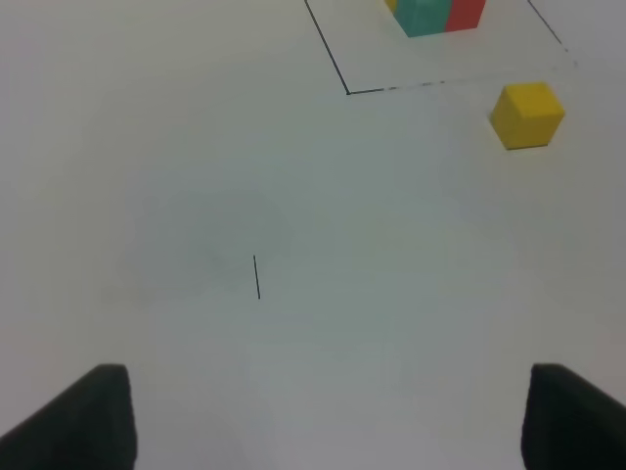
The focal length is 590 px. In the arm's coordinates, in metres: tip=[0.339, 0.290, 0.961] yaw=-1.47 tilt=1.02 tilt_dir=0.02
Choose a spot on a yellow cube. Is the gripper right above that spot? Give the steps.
Yellow cube: pixel (526, 117)
Spot straight below the gripper: below the image
Offset right in the image ≈ 0.192 m
Offset up in the image ≈ 0.306 m
Image right, in the arm's axes = (cos(yaw), sin(yaw)) = (cos(-1.47), sin(-1.47)) = (0.101, -0.995)
Image up, in the arm's axes = (-sin(yaw), cos(yaw)) = (0.995, 0.101)
Move = offset right × image right + offset up × image up = 0.192 × (0.101, -0.995) + 0.306 × (0.995, 0.101) = (0.324, -0.160) m
Goal = tip + move = (0.339, 0.290) + (0.324, -0.160) = (0.663, 0.130) m
Distance to move = √(0.324² + (-0.160)²) = 0.361 m
Lined up (within 0.02 m)? 0.361 ≥ 0.02, so no
